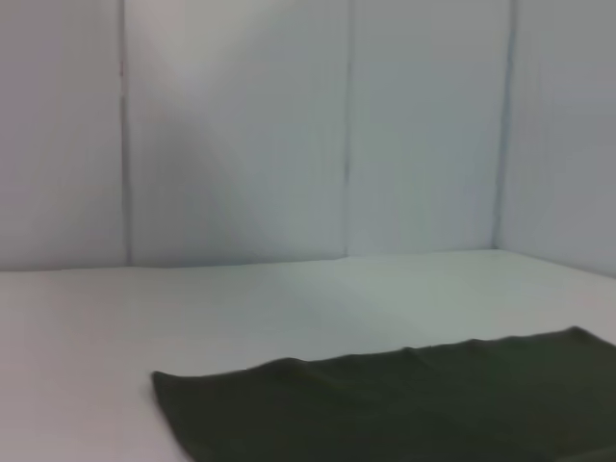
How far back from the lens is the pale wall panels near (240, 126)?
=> It's 95.4 cm away.
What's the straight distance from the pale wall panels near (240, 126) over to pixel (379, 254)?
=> The distance is about 36.9 cm.
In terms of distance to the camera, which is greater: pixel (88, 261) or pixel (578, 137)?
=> Pixel (578, 137) sits farther back.
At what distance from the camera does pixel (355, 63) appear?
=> Looks like 102.7 cm.
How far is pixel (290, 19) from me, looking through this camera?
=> Roughly 96.4 cm from the viewpoint.
